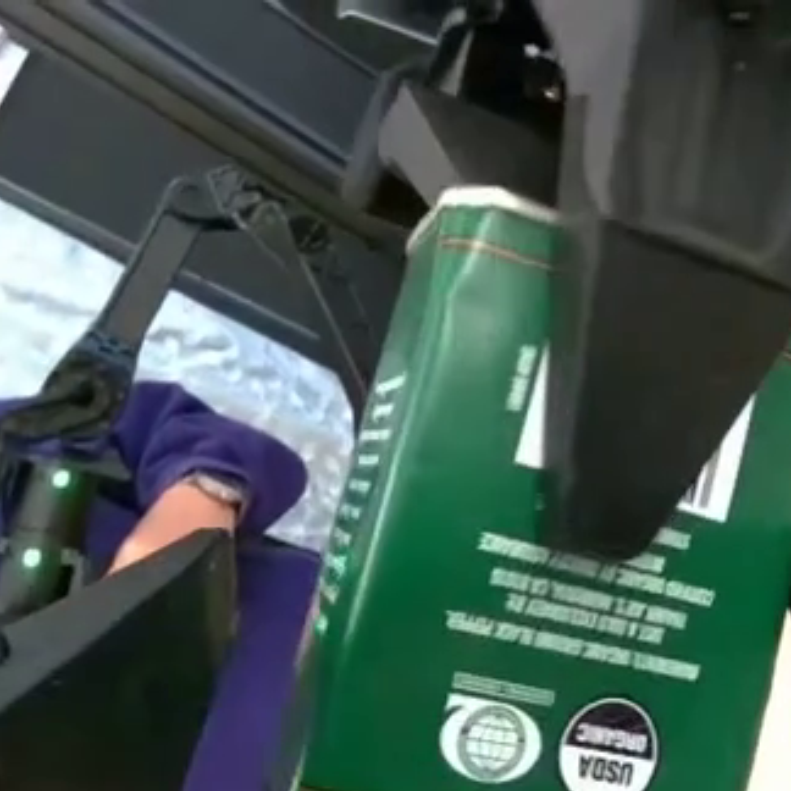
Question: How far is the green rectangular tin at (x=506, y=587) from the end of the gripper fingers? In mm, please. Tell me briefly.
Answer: Looks like 23 millimetres.

